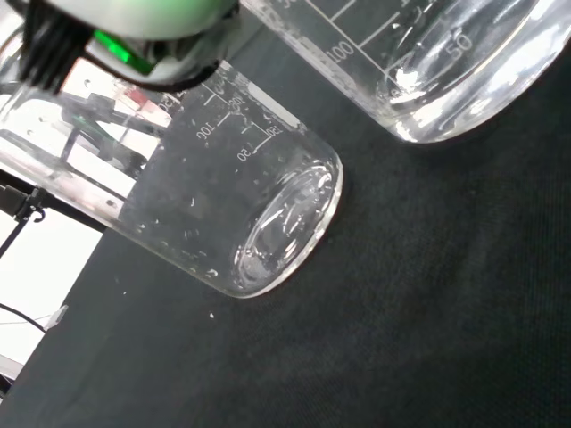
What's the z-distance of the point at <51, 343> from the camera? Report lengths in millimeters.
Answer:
Approx. 413 mm
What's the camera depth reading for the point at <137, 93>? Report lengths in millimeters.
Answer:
Approx. 141 mm
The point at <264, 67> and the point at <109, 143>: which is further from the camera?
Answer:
The point at <264, 67>
